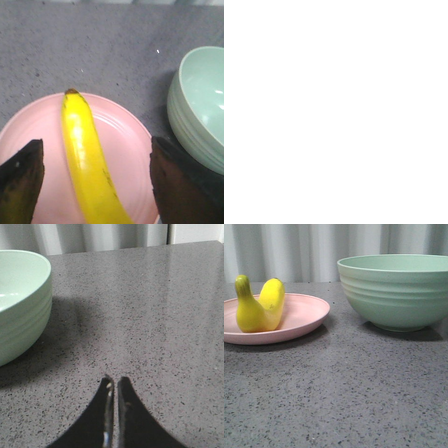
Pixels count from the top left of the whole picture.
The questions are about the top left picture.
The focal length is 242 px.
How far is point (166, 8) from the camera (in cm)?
59.8
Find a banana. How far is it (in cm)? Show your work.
Location: (87, 162)
Opposite edges: (69, 169), (104, 156)
Size in pixels = sqrt((104 - 69)**2 + (169 - 156)**2) = 37 px
True size ~ 3.6 cm
Distance from the camera = focal length * true size / size in pixels = 242 * 3.6 / 37 = 23.5 cm
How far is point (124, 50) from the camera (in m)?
0.45
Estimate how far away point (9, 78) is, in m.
0.34
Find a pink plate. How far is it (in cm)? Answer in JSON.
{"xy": [129, 137], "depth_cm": 32.2}
